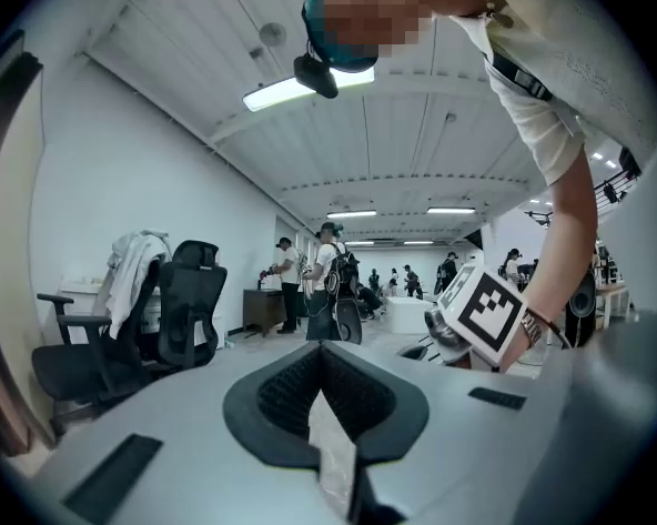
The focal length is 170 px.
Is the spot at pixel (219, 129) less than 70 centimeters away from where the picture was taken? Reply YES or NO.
NO.
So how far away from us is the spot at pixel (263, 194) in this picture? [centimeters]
Approximately 290.5 centimeters.
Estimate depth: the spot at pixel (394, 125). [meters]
Approximately 1.796 meters.
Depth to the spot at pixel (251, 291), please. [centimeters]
Approximately 265.7 centimeters.
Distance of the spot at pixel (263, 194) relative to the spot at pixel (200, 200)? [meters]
Approximately 1.359 meters.
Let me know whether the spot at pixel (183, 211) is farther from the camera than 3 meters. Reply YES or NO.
NO.
